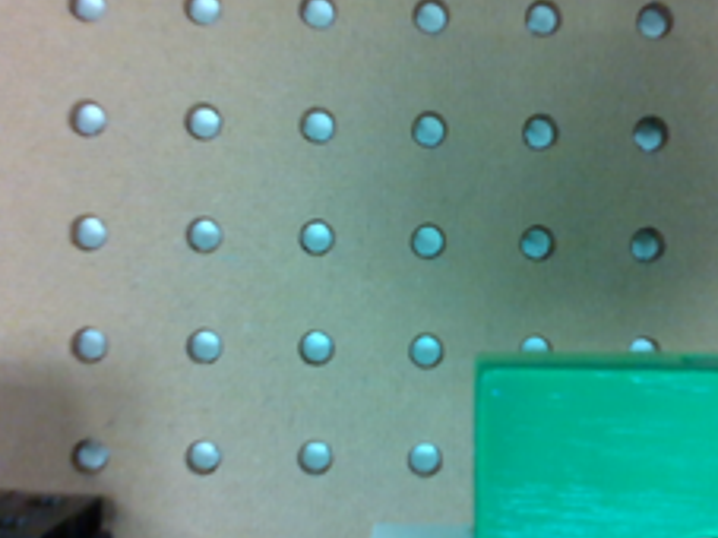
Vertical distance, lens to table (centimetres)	22.2
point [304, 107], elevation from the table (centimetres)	0.0
